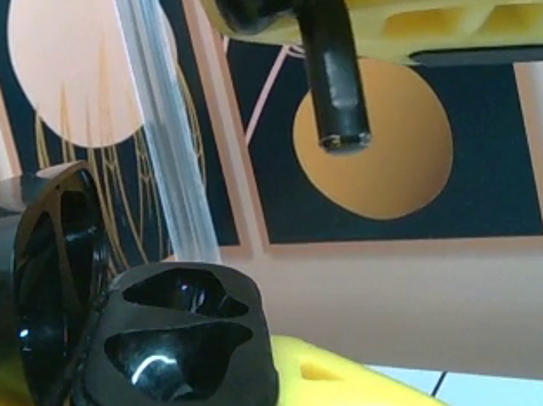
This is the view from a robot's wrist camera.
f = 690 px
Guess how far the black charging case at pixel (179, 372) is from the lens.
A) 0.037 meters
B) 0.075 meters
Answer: B) 0.075 meters
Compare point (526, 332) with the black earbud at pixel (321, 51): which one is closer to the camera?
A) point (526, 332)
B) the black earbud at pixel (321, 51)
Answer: B) the black earbud at pixel (321, 51)
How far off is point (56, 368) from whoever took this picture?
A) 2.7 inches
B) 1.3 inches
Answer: A) 2.7 inches
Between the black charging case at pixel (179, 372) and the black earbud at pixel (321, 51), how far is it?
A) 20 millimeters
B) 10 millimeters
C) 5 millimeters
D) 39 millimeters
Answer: D) 39 millimeters
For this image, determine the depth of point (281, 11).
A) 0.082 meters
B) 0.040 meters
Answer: A) 0.082 meters
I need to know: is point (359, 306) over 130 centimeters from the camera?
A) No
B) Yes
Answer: A) No
